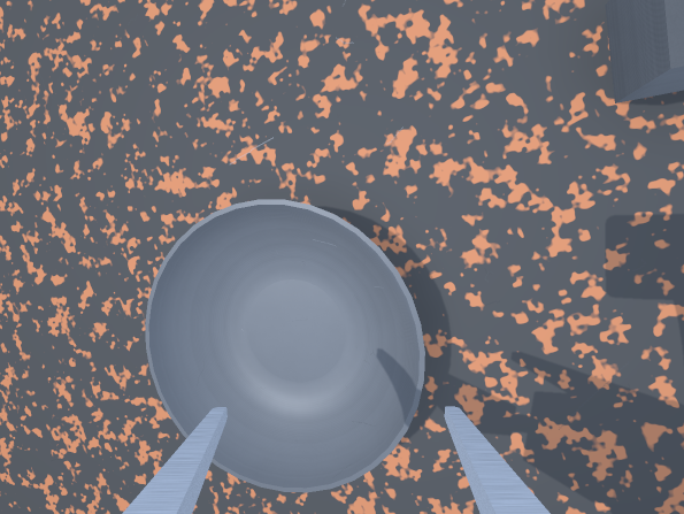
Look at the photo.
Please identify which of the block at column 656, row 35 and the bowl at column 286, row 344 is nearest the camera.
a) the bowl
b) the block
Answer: b) the block
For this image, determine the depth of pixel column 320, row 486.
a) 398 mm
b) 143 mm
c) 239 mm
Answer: c) 239 mm
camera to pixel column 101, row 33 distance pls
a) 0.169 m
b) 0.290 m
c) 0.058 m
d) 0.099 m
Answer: b) 0.290 m
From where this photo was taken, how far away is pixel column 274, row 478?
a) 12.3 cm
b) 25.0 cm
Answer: b) 25.0 cm
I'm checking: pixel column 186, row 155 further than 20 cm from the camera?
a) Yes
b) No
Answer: a) Yes
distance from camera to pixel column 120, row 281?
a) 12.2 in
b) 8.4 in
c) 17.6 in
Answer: a) 12.2 in
